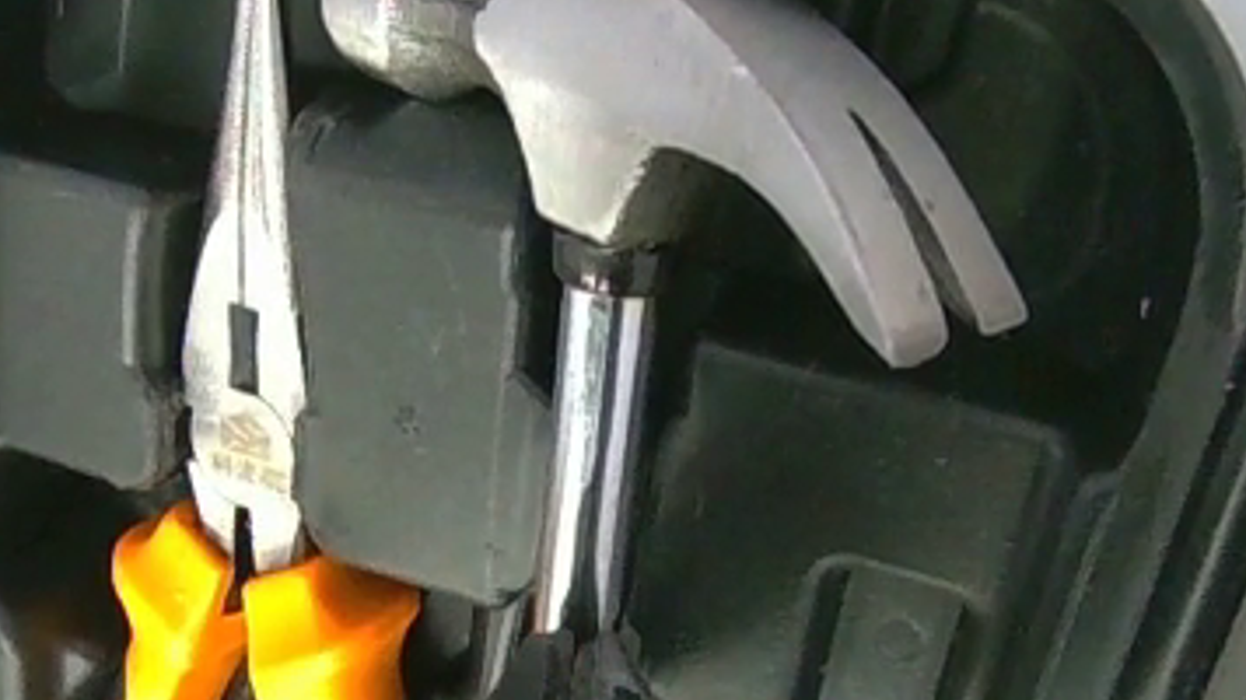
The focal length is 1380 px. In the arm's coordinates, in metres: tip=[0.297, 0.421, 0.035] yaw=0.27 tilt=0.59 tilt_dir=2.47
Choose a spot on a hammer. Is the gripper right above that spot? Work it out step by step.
Hammer: at (645, 68)
Going straight down, the gripper lands at: (670, 541)
Error right in the picture ≈ 0.009 m
Error up in the picture ≈ 0.063 m
Picture right, in the arm's axes = (cos(yaw), sin(yaw)) = (cos(0.27), sin(0.27)) = (0.964, 0.267)
Picture up, in the arm's axes = (-sin(yaw), cos(yaw)) = (-0.267, 0.964)
Move = error right × picture right + error up × picture up = 0.009 × (0.964, 0.267) + 0.063 × (-0.267, 0.964) = (-0.008, 0.063) m
Target = tip + move = (0.297, 0.421) + (-0.008, 0.063) = (0.289, 0.484) m
Length of the move = √((-0.008)² + 0.063²) = 0.064 m
Lined up (within 0.02 m)? 0.064 ≥ 0.02, so no
